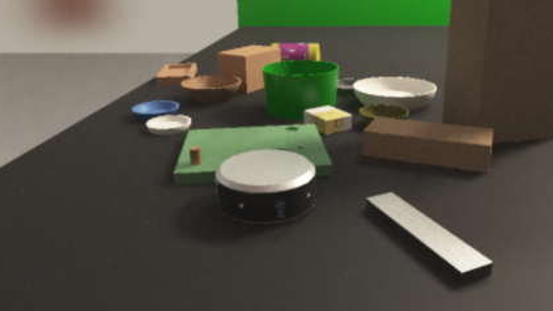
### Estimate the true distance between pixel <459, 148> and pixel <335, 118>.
~162 mm

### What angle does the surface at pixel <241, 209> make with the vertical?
~0 degrees

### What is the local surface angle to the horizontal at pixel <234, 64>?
~90 degrees

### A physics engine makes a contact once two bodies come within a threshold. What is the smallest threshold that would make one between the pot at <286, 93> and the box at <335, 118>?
~10 mm

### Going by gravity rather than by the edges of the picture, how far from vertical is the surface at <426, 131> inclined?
~89 degrees

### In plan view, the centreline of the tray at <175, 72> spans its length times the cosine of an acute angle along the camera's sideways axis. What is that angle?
~86 degrees

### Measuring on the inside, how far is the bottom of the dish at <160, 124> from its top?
~7 mm

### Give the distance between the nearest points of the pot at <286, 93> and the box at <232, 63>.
~76 mm

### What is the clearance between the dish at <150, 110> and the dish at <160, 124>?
~6 mm

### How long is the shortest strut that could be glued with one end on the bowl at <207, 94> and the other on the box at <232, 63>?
~12 mm

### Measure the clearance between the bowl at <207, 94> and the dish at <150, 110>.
~30 mm

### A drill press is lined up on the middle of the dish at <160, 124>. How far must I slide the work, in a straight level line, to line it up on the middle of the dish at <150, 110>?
~64 mm

